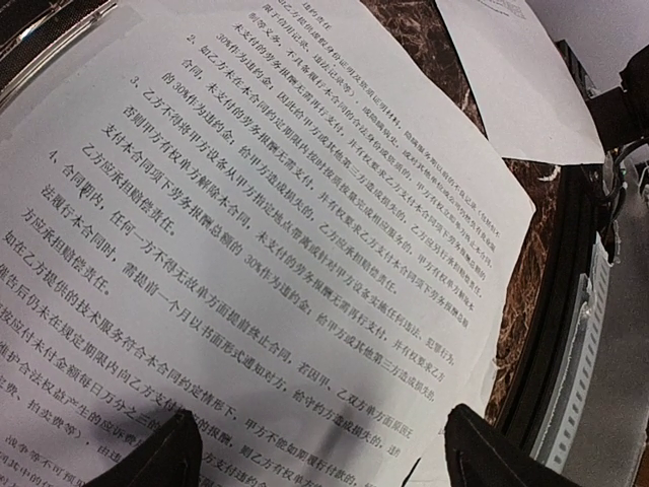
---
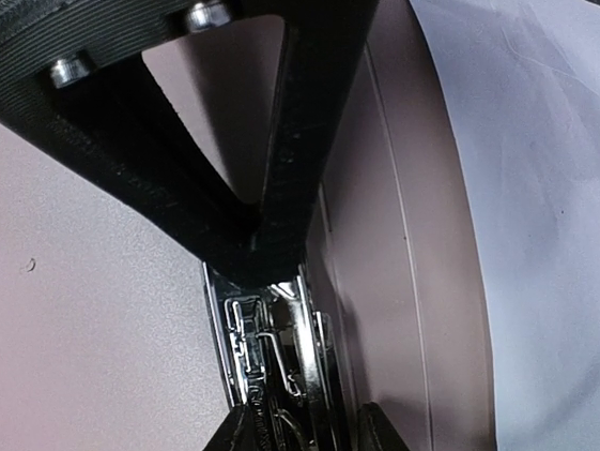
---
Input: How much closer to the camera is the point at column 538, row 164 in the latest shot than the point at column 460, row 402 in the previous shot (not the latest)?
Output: 6 cm
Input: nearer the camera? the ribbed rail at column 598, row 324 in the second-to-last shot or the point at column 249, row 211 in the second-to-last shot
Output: the point at column 249, row 211 in the second-to-last shot
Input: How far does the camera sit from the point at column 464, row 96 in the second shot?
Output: 9 cm
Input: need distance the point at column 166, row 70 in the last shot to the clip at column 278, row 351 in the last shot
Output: 9 cm
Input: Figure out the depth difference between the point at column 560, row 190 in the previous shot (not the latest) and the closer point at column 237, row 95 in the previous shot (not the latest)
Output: 12 cm
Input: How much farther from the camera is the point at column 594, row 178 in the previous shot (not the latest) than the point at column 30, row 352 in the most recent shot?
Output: 17 cm
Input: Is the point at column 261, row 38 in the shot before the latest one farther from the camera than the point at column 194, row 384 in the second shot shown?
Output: yes
